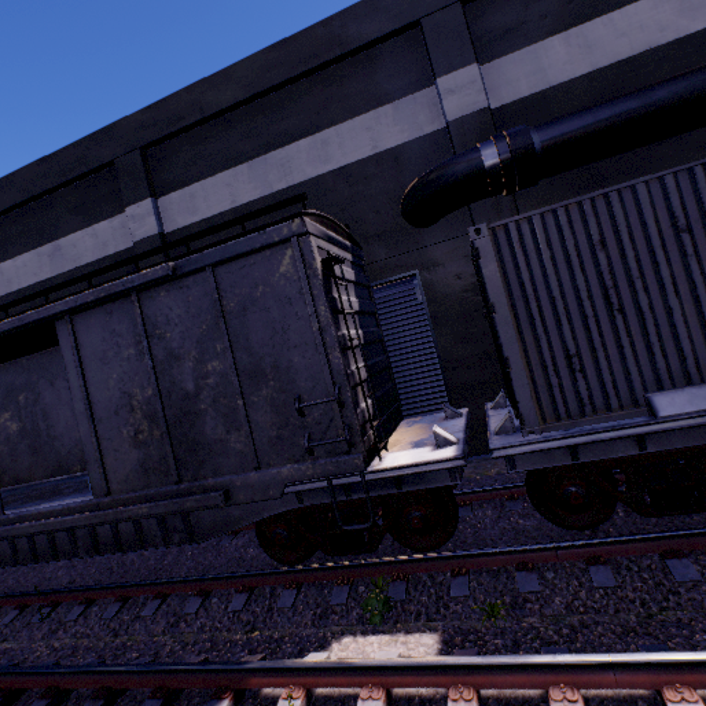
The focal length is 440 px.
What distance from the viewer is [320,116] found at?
35.1 ft

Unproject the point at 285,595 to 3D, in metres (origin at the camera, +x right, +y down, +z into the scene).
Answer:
(-0.93, 3.27, 6.14)

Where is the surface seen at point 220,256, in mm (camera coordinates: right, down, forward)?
(-1832, -1352, 5963)

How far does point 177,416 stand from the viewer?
6.43m

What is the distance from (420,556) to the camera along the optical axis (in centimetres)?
586

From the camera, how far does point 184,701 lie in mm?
4616

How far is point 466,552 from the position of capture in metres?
5.68

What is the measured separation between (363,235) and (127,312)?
5.96m

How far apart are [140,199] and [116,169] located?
4.84 ft

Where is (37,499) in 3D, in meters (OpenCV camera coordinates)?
(-6.07, 2.79, 8.48)

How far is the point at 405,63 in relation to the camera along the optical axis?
33.0 ft

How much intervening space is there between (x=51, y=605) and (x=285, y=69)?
40.1 feet

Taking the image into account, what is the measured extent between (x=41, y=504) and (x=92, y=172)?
969 centimetres

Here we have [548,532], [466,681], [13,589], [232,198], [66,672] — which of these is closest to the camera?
[466,681]

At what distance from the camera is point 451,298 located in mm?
10218

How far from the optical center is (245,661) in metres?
4.50

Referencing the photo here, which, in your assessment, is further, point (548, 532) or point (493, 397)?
point (493, 397)

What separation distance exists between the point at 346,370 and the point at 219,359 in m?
1.85

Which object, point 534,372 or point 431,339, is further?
point 431,339

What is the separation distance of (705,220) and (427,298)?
593cm

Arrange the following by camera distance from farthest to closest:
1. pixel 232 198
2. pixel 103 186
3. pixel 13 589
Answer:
pixel 103 186, pixel 232 198, pixel 13 589

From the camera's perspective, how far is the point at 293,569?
6.39 meters
